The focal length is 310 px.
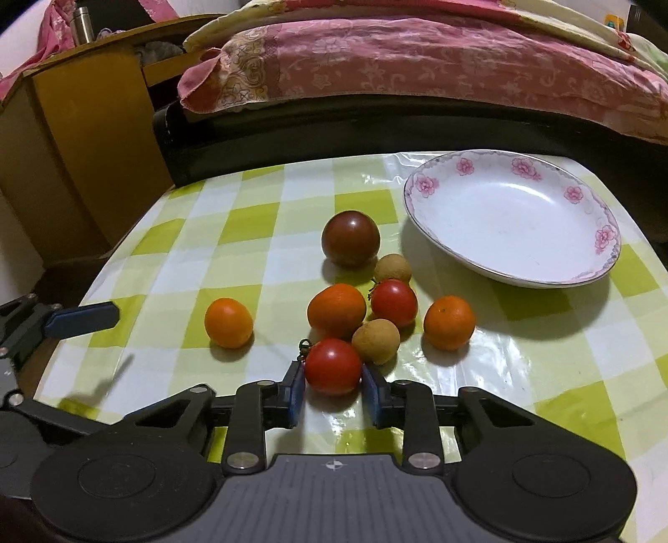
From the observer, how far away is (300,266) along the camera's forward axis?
240 mm

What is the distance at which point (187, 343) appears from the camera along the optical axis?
0.202 meters

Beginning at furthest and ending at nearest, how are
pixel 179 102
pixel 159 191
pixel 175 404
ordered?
1. pixel 159 191
2. pixel 179 102
3. pixel 175 404

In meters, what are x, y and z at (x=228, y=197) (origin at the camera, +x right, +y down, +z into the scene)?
(-0.124, -0.112, 0.327)

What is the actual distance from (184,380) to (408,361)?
14.5cm

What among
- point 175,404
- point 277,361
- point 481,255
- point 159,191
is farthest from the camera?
point 159,191

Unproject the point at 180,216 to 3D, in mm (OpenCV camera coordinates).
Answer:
(-182, -92, 321)

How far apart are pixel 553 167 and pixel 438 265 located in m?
0.170

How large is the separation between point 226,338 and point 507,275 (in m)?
0.172

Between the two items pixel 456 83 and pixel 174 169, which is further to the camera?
pixel 174 169

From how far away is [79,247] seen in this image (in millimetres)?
576

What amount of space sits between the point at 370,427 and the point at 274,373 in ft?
0.219

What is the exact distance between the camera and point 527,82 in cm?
24.3

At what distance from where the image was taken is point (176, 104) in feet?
1.043

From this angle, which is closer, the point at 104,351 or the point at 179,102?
the point at 104,351

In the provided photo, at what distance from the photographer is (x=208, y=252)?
0.879 feet

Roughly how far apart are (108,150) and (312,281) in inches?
28.08

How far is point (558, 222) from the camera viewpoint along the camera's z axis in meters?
0.214

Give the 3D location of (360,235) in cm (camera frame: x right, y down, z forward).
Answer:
(1.6, -4.0, 20.7)

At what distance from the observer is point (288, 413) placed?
0.093 m

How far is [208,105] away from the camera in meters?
0.312

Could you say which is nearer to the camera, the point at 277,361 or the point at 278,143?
the point at 277,361

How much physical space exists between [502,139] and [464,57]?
10.6cm
